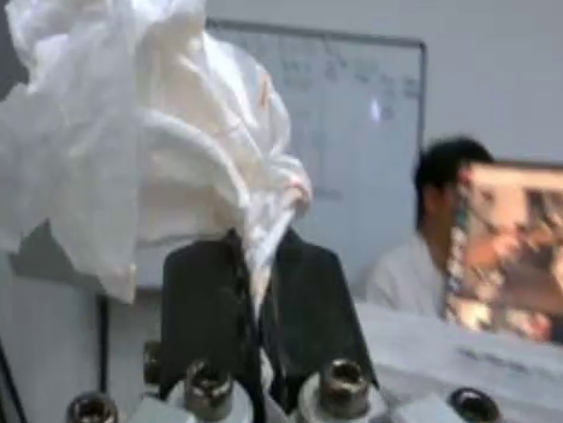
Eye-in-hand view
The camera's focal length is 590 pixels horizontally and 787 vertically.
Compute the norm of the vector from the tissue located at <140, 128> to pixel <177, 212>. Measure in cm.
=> 1.7 cm
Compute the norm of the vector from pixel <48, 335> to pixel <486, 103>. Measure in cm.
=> 242.8 cm
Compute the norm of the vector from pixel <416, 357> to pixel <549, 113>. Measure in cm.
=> 334.4 cm
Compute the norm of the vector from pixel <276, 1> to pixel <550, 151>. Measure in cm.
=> 161.2 cm
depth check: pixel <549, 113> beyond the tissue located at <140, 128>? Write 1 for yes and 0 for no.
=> 1
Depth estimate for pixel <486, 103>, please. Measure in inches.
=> 128.9 in
